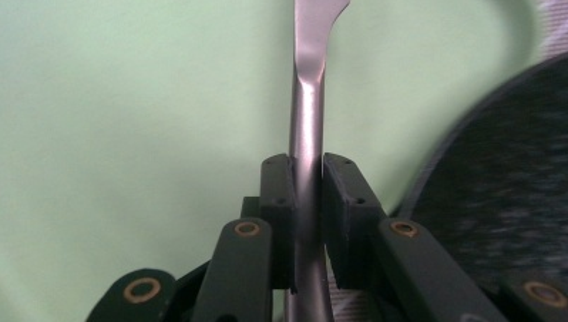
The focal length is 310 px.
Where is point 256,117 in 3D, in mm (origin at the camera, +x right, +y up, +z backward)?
(-13, 20, -144)

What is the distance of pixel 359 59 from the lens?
0.14m

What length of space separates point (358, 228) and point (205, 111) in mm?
98

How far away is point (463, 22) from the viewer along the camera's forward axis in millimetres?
140

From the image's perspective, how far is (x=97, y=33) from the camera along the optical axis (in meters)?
0.15

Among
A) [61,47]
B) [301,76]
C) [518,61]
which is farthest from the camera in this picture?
[61,47]

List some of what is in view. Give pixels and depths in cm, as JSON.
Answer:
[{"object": "dark round plate", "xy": [517, 177], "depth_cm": 11.9}, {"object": "light green tray", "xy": [118, 99], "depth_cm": 15.0}, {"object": "silver table knife", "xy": [308, 99], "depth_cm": 9.8}]

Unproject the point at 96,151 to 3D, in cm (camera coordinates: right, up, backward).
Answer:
(-9.1, 0.5, -14.8)

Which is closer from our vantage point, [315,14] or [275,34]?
[315,14]

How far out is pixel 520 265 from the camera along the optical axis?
11.9 centimetres

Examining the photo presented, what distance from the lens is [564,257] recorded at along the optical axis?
0.392ft

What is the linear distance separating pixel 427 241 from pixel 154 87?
13.6cm

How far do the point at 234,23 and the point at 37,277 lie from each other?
0.15 meters

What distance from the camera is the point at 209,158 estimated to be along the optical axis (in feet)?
0.47

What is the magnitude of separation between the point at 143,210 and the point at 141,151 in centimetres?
2.8

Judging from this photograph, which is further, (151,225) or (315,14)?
(151,225)

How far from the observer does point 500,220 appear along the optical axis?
11.9cm

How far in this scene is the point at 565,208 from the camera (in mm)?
120
